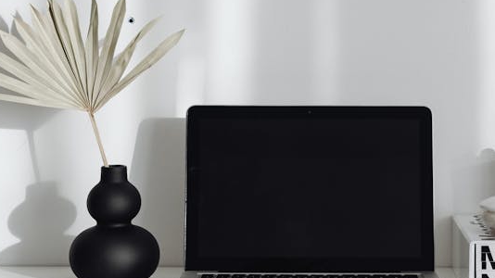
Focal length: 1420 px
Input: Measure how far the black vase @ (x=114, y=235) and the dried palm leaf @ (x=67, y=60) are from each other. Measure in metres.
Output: 0.245 metres
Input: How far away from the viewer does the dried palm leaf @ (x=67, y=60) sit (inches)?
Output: 74.5 inches
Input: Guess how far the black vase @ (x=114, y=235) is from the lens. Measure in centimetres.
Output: 182.8 centimetres
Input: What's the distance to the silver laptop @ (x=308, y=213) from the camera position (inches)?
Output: 72.5 inches
